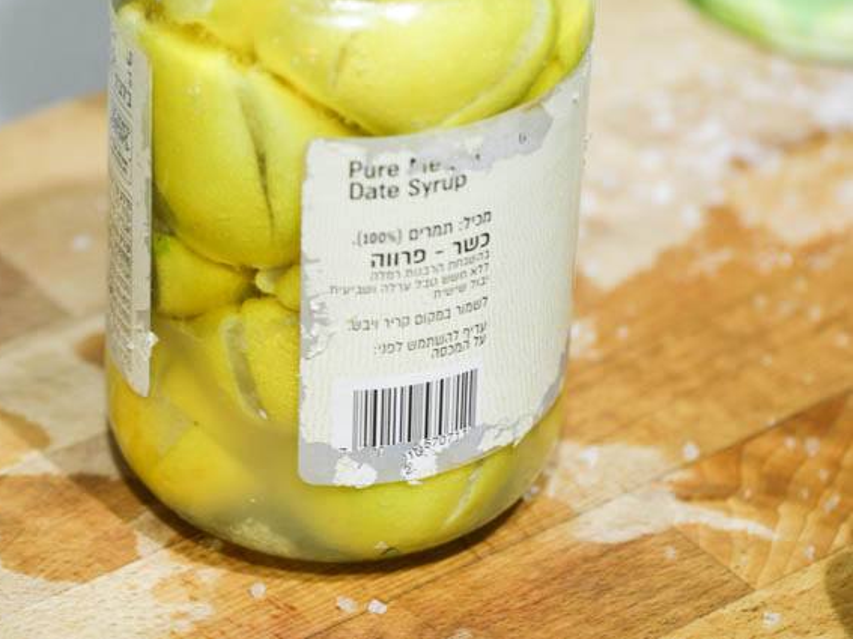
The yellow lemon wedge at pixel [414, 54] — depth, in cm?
about 56.7 cm

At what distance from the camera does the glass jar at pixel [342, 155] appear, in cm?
about 56.6 cm

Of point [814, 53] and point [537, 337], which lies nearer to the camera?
point [537, 337]

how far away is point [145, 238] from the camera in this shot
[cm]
about 59.8 cm

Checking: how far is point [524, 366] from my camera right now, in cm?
about 60.3 cm

